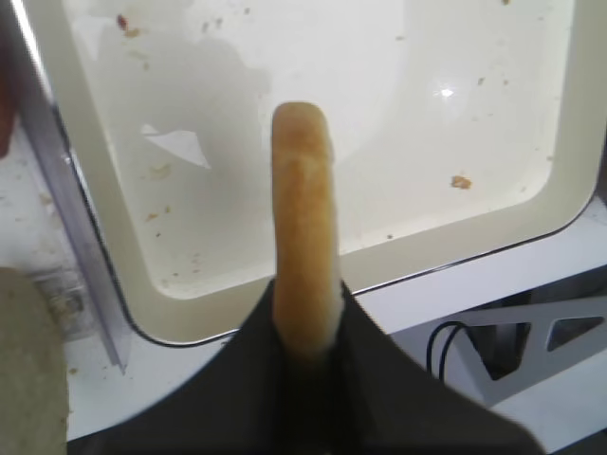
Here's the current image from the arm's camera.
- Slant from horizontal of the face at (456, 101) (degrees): 0 degrees
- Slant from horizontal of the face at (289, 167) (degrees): 58 degrees
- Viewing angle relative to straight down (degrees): 32 degrees
